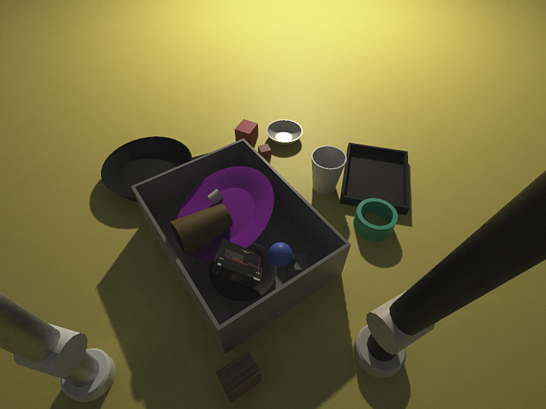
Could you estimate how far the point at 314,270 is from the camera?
0.665m

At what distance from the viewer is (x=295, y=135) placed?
3.566 ft

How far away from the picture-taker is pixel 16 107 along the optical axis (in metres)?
1.187

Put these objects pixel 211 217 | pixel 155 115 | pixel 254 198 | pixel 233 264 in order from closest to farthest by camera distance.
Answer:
pixel 233 264
pixel 211 217
pixel 254 198
pixel 155 115

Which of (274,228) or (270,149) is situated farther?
(270,149)

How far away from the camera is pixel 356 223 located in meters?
0.846

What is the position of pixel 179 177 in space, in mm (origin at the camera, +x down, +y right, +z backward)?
(-66, -227, -850)

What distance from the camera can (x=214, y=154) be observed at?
86.8 centimetres

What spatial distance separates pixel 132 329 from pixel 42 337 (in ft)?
0.808

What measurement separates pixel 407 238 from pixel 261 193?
1.233 feet

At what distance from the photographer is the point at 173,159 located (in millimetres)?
1017

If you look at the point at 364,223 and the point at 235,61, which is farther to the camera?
the point at 235,61

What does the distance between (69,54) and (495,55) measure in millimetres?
1760

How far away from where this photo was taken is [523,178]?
3.223 ft

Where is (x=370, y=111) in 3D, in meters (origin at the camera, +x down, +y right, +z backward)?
(-0.317, 0.331, -1.187)

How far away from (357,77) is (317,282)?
3.005 ft

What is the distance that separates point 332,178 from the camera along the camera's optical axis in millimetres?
884

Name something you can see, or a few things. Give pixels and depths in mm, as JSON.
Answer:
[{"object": "block", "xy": [265, 151], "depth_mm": 1005}, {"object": "pan", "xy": [142, 163], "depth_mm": 1007}, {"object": "box", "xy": [237, 264], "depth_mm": 656}, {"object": "plate", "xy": [239, 200], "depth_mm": 794}]
